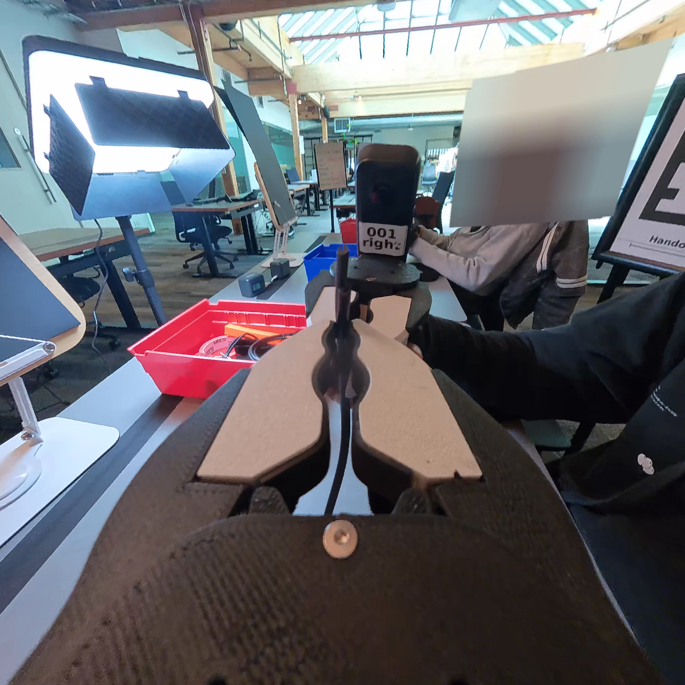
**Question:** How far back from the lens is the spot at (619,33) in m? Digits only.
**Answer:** 4.250

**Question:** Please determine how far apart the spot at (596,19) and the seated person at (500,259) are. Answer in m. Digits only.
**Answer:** 6.773

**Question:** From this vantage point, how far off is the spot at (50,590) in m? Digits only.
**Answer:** 0.278

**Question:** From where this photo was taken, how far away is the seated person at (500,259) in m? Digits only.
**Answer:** 0.930

